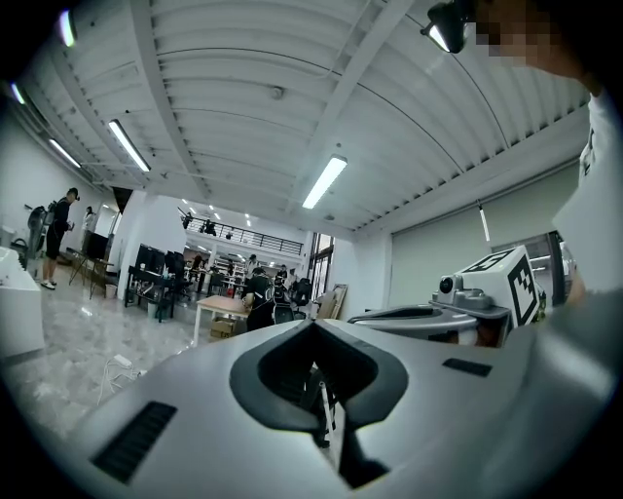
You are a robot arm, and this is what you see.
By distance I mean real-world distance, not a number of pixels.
For the log: distance between pixel (372, 293) and pixel (332, 314)? 153 cm
How far is pixel (332, 314) from where the picture was taken? 403 cm
Tell me how far into the scene pixel (372, 293) sits, measured from the camera. 304 cm
camera to pixel (398, 170) longer than camera to pixel (396, 207)? Answer yes or no. no
230 cm: is pixel (320, 134) farther than that from the camera? Answer yes or no. no
